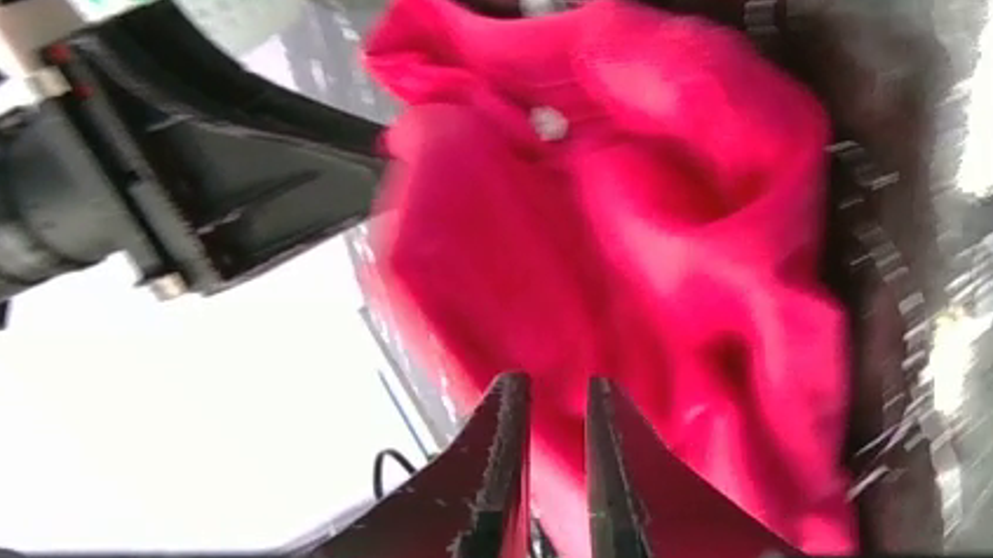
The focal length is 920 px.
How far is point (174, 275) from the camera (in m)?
0.329
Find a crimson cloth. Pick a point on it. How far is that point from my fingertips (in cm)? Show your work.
Where the fingertips would meet: pixel (557, 385), depth ≈ 14.9 cm
Crimson cloth: pixel (602, 207), depth ≈ 19.5 cm
Forward = object depth − fingertip depth = 19.5 − 14.9 = 4.6 cm
Right of the fingertips ≈ 0.9 cm
Down from the fingertips ≈ -3.2 cm
Distance = √(forward² + right² + down²) = √(4.6² + 0.9² + (-3.2)²) = 5.7 cm
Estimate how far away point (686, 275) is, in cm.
17.8
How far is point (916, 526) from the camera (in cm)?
18.6
